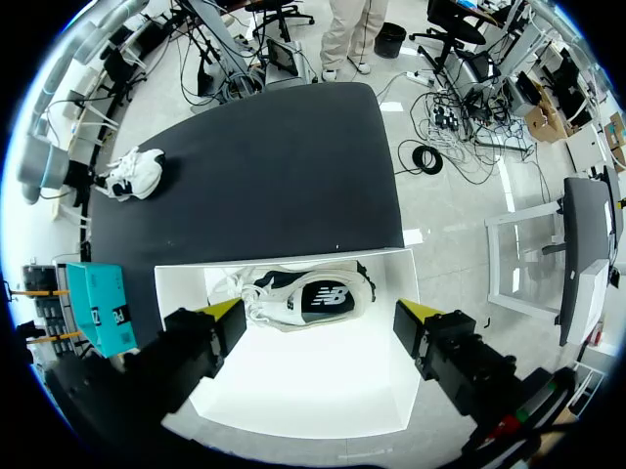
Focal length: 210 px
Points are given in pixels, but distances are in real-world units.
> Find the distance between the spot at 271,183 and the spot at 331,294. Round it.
approximately 0.24m
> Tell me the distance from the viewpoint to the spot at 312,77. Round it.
approximately 1.13m
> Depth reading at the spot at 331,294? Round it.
approximately 0.31m
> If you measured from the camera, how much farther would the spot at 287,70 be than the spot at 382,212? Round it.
approximately 0.52m
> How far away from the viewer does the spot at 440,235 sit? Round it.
approximately 1.07m
